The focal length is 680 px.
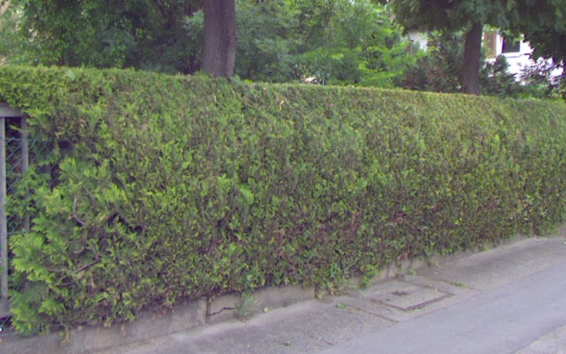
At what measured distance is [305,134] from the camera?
5006 millimetres

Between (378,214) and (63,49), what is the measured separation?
854 centimetres

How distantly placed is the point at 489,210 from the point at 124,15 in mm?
7645

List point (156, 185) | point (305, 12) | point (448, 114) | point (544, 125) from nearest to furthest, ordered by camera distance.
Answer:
point (156, 185), point (448, 114), point (544, 125), point (305, 12)

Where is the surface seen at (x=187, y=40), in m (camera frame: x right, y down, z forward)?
(-1.83, -2.53, 12.98)

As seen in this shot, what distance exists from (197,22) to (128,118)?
8.16 meters

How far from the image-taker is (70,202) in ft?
11.6

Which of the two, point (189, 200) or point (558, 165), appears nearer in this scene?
point (189, 200)

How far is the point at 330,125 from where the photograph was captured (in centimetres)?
531

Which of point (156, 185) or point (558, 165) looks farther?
point (558, 165)

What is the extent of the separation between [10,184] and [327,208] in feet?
8.40

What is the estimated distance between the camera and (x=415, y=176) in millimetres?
6191

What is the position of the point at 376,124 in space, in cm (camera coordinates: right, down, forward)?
(74, -41, 571)

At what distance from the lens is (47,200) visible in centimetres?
345

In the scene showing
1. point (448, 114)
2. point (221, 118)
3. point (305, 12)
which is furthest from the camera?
point (305, 12)

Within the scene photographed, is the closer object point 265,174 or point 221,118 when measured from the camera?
point 221,118

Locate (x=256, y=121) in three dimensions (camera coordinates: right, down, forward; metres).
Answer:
(-0.19, -0.36, 4.70)

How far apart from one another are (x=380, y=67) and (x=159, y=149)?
1119 centimetres

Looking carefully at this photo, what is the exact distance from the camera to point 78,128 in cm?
355

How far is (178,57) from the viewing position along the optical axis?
43.3 feet

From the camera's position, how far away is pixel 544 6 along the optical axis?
7.82 metres

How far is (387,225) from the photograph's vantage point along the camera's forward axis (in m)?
6.07

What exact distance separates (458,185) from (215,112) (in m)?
3.34
